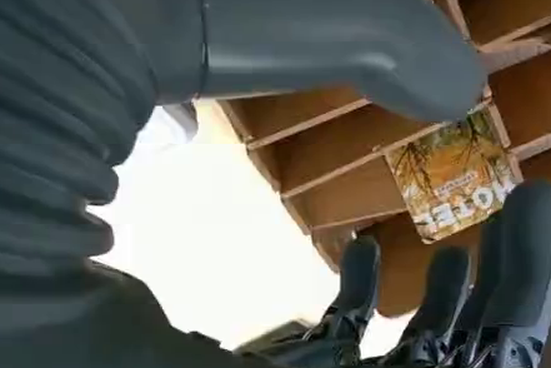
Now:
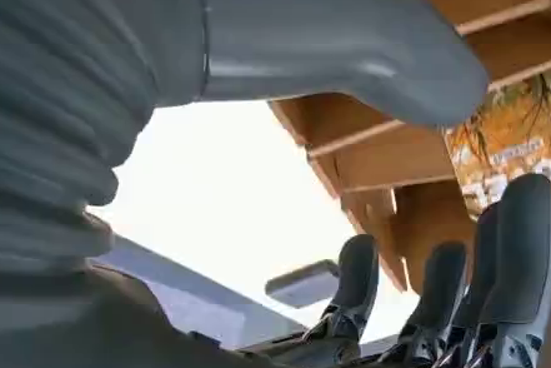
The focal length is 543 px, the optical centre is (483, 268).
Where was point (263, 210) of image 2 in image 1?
[233, 275]
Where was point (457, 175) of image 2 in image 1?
[409, 208]
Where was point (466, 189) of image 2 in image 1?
[417, 218]
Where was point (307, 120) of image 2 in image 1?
[281, 169]
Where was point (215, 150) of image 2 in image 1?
[190, 219]
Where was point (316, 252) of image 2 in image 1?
[285, 314]
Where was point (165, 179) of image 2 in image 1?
[143, 250]
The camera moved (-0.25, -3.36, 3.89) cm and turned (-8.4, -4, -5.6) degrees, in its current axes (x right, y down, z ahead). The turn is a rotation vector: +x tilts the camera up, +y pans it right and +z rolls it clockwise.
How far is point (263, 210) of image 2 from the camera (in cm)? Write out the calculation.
Same point in image 1: (233, 275)
Lens distortion: small
Corrected for the turn = (233, 275) rotated by (8.4, 4, 5.6) degrees = (279, 174)
Parallax in y = 174 − 210 = -36 px
Pixels from centre = 174 − 268 = -94 px
Depth = (focal length × move down − pixels from centre × move ahead) / parallax = (543 × (-3.36) − (-94) × 3.89) / (-36) = (-1824.48 − (-365.66)) / (-36) = -1458.82 / (-36) = 40.5 cm
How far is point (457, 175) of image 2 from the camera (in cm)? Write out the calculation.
Same point in image 1: (409, 208)
Lens distortion: small
Corrected for the turn = (409, 208) rotated by (8.4, 4, 5.6) degrees = (456, 121)
Parallax in y = 121 − 175 = -54 px
Pixels from centre = 121 − 268 = -147 px
Depth = (focal length × move down − pixels from centre × move ahead) / parallax = (543 × (-3.36) − (-147) × 3.89) / (-54) = (-1824.48 − (-571.83)) / (-54) = -1252.65 / (-54) = 23.2 cm
